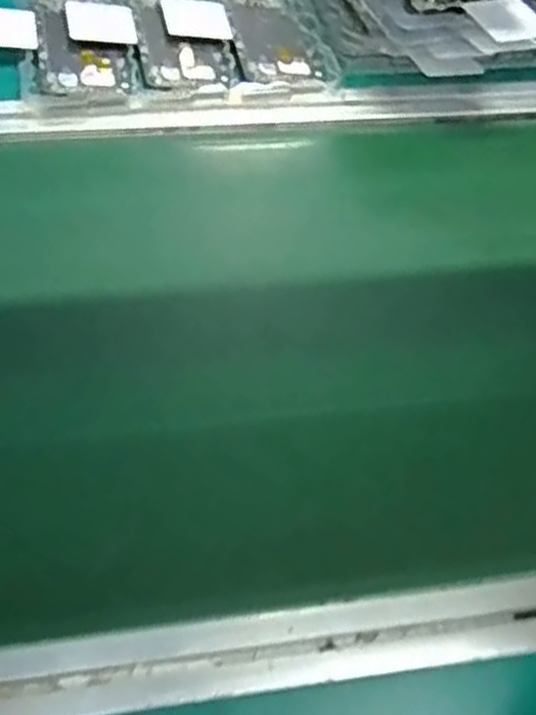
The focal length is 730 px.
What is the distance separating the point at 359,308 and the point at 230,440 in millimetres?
129

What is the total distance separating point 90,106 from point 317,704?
0.498 m

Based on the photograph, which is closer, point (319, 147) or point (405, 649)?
point (405, 649)

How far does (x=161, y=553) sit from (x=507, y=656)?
0.210 m

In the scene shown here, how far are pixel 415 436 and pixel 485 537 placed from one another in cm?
7.8

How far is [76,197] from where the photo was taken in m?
0.576

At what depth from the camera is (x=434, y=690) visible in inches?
15.35

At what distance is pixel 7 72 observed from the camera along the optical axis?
65.2 cm

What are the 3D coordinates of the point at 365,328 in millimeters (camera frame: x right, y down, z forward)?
(66, -17, 505)

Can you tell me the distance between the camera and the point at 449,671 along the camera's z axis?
1.304ft

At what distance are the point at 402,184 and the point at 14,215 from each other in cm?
31.5

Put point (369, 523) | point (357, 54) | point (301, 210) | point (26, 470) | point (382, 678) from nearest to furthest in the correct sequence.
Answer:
point (382, 678) → point (26, 470) → point (369, 523) → point (301, 210) → point (357, 54)

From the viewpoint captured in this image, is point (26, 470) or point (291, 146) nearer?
point (26, 470)

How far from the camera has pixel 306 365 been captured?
49.3 cm

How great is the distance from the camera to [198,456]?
1.527 feet

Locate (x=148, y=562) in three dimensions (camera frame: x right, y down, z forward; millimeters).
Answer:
(-74, 128, 443)

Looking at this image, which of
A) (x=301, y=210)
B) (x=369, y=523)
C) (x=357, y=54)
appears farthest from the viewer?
(x=357, y=54)

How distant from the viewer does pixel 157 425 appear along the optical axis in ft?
1.512

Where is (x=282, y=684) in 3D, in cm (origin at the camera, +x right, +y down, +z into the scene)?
(0.8, 17.6, 38.0)

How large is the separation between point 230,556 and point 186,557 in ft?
0.096

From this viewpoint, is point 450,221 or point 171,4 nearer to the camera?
point 450,221

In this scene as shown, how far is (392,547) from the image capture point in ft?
1.558

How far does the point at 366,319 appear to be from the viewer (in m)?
0.508
